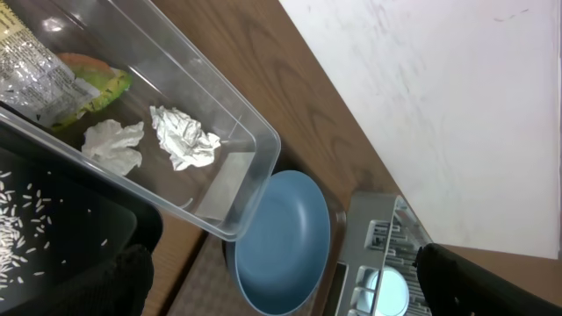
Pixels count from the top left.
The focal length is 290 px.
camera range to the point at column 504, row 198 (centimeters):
72
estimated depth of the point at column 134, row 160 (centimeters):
28
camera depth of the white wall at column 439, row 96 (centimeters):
54
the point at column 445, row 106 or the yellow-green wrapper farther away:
point at column 445, row 106
